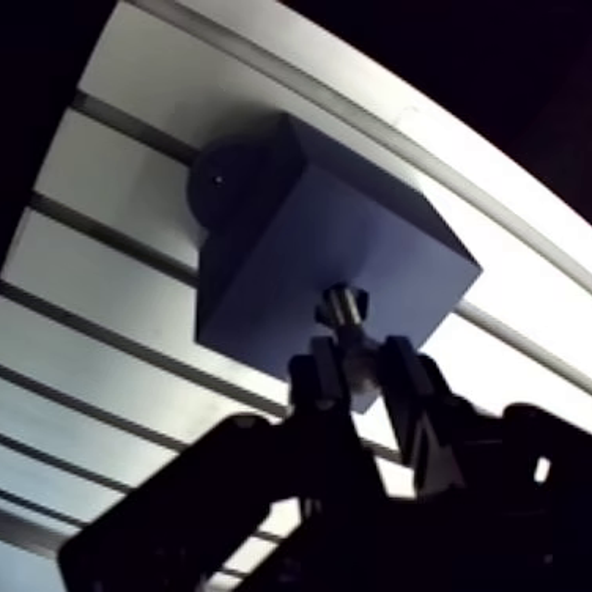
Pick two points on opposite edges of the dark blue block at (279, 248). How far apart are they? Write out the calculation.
True size ≈ 11.1 cm
Opposite edges: (189, 195), (428, 338)
Size in the image = √((428 − 189)² + (338 − 195)²) = 279 px
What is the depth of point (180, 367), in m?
0.306
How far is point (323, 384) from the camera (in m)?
0.150
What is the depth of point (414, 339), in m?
0.214
